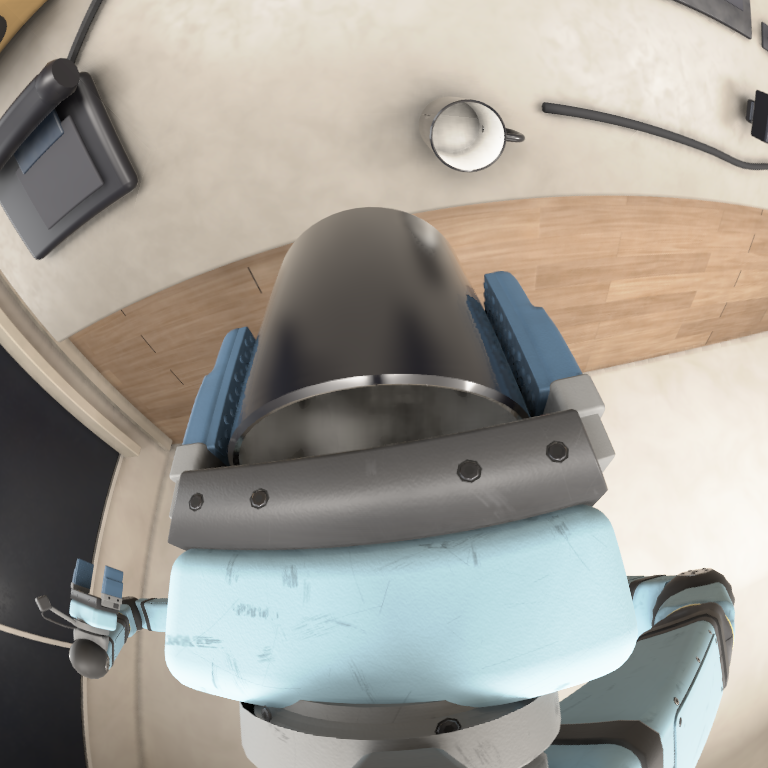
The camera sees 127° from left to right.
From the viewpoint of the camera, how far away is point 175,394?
186.0 cm

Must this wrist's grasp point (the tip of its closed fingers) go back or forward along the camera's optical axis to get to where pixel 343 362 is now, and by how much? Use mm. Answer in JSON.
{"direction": "back", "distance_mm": 64}

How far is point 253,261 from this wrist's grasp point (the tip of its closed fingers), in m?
1.339

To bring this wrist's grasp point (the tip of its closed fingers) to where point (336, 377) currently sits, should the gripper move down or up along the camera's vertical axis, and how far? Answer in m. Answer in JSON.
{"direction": "down", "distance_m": 0.017}

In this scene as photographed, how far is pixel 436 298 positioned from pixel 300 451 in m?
0.081

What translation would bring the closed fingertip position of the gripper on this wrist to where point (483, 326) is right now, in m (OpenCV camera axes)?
(0.031, 0.003, -0.041)

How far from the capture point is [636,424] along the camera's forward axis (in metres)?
1.654

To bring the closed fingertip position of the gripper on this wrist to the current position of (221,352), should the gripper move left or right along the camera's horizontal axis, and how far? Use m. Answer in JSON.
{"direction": "left", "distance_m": 0.053}

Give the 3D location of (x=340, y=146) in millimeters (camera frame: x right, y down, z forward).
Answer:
(-57, -312, 377)

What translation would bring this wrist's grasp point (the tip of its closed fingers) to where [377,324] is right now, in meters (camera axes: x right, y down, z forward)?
(0.003, 0.006, -0.057)

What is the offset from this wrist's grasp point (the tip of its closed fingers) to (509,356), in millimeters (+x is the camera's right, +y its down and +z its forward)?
(43, 10, -29)

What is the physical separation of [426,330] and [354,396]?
9.5cm

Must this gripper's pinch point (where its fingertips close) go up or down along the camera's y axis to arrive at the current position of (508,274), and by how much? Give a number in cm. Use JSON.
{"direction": "up", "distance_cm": 1.8}

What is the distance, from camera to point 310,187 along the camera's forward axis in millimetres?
419

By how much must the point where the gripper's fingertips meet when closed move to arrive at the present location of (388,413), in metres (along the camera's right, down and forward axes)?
(0.007, 0.032, 0.029)

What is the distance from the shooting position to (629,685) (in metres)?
0.079

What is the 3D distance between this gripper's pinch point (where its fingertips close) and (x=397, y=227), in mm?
42

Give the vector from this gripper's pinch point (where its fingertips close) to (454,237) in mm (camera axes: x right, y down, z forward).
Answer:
(281, -557, 1125)

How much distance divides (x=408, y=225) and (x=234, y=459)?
95 millimetres

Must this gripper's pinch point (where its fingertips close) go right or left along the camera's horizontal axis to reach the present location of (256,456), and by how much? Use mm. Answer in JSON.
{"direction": "left", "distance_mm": 37}
